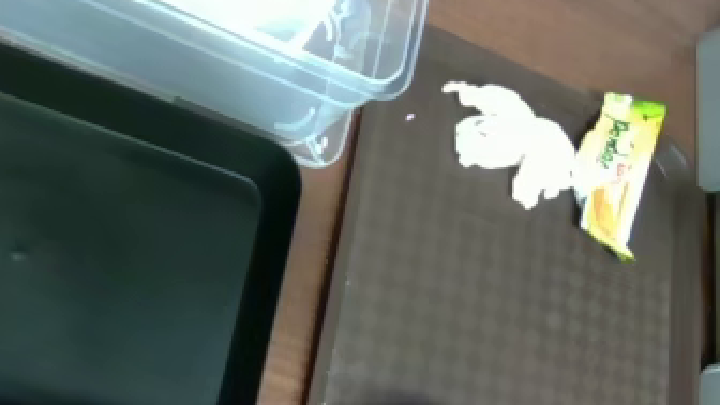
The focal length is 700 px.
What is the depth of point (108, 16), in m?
0.341
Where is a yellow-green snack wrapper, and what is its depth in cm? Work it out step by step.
Position in the image: (622, 140)
Endpoints: (577, 166), (643, 182)
Span in pixels = √((643 − 577)² + (182 − 166)²) = 68 px
Real span ≈ 5.2 cm
Depth = focal length × real span ÷ span in pixels = 700 × 5.2 ÷ 68 = 53.5 cm
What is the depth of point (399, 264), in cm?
44.8
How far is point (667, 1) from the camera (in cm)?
62.0
